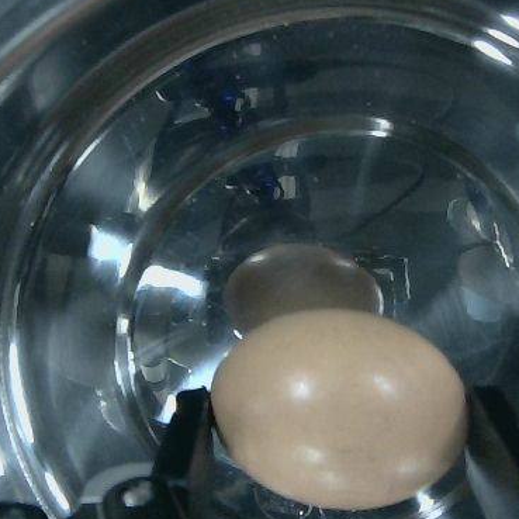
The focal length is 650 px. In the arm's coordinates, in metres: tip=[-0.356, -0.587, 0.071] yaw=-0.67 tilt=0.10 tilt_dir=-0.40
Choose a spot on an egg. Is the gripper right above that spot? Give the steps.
Egg: pixel (341, 407)
Going straight down, the gripper lands at: (337, 424)
Error right in the image ≈ -0.002 m
Error up in the image ≈ 0.012 m
Image right, in the arm's axes = (cos(yaw), sin(yaw)) = (cos(-0.67), sin(-0.67)) = (0.784, -0.621)
Image up, in the arm's axes = (-sin(yaw), cos(yaw)) = (0.621, 0.784)
Move = error right · image right + error up · image up = -0.002 · (0.784, -0.621) + 0.012 · (0.621, 0.784) = (0.006, 0.011) m
Target = tip + move = (-0.356, -0.587) + (0.006, 0.011) = (-0.350, -0.576) m
Distance to move = √(0.006² + 0.011²) = 0.013 m
Lined up (within 0.02 m)? 0.013 < 0.02, so yes
